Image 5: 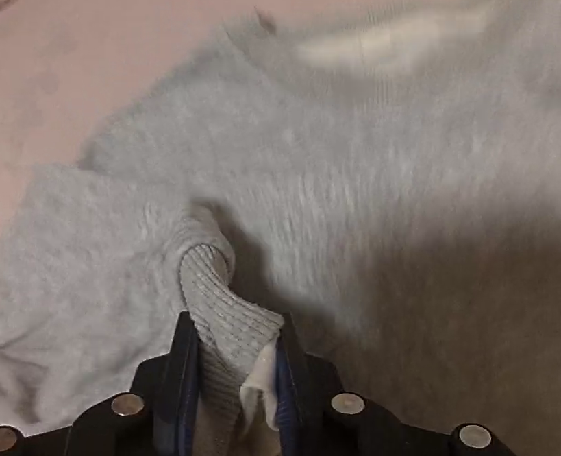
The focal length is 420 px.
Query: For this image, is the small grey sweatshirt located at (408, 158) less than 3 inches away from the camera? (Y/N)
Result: N
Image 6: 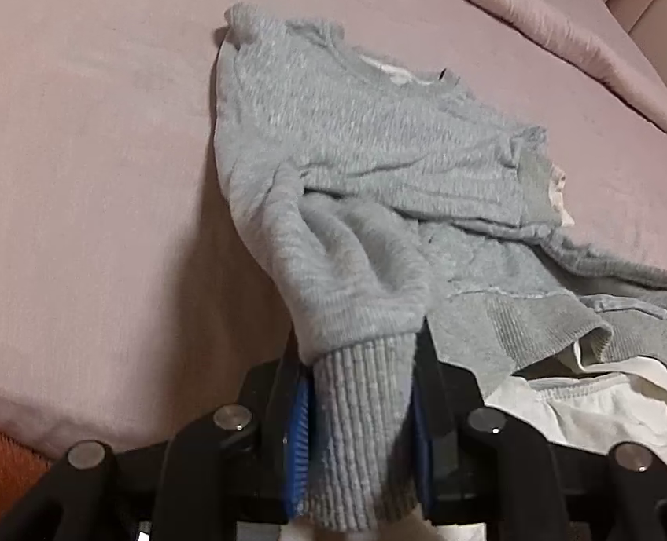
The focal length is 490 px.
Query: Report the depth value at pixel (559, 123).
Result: Approx. 22.2 inches
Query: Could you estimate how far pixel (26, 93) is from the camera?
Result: Approx. 9.7 inches
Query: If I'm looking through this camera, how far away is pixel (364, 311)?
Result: Approx. 4.0 inches
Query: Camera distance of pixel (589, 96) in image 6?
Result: Approx. 27.4 inches
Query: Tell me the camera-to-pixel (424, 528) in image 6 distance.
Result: Approx. 3.7 inches
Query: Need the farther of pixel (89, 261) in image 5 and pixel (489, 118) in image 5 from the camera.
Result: Pixel (89, 261) in image 5
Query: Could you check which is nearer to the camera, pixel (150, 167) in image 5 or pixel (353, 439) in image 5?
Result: Pixel (353, 439) in image 5
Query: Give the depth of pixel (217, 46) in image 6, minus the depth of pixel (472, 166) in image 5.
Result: 9.0 inches
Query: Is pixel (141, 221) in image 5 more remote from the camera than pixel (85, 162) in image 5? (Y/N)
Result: N
